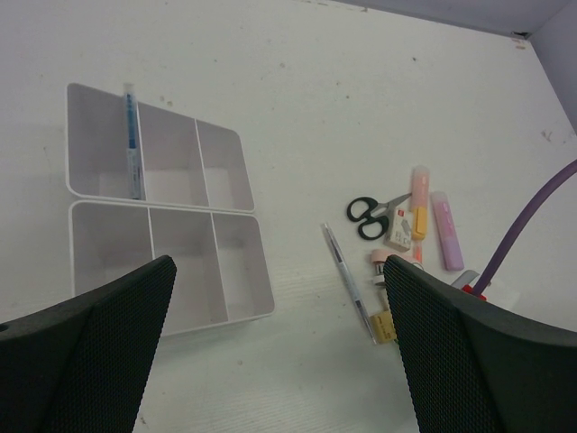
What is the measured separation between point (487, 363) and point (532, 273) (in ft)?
1.857

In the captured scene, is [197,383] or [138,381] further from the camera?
[197,383]

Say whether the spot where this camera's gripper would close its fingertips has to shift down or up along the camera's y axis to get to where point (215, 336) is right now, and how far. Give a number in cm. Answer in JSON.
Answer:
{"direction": "down", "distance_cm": 9.3}

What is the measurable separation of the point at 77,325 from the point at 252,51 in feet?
1.632

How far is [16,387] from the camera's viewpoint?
65 mm

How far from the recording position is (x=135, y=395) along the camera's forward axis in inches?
4.48

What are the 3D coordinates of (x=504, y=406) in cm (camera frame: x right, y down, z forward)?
(4.1, 3.7, 6.8)

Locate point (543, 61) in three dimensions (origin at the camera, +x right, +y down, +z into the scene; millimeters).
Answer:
(580, -366, 809)

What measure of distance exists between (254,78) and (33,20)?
26.4 centimetres

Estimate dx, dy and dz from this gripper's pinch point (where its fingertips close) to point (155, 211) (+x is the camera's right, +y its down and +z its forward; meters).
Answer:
(-0.097, -0.030, 0.119)

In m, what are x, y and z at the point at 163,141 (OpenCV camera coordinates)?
(-0.127, -0.076, 0.342)

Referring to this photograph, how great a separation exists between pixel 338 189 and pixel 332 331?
18.0cm

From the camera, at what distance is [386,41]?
616mm

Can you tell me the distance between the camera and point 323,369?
37.6 cm

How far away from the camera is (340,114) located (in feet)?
1.692

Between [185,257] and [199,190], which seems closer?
[199,190]

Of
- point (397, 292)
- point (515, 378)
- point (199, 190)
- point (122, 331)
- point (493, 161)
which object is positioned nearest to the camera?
point (515, 378)

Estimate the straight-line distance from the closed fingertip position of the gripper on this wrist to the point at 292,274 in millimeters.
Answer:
258

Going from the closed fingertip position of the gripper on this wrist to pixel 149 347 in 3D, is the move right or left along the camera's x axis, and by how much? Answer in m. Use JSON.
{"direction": "left", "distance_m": 0.043}

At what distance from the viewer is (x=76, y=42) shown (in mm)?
414

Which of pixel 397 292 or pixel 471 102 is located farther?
pixel 471 102

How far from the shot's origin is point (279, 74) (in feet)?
1.654

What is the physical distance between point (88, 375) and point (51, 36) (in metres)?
0.468

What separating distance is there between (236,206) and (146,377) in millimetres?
274

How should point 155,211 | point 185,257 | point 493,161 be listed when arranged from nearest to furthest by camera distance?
1. point 155,211
2. point 185,257
3. point 493,161

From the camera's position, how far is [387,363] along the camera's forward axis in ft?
1.321

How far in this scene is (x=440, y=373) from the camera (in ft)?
0.313
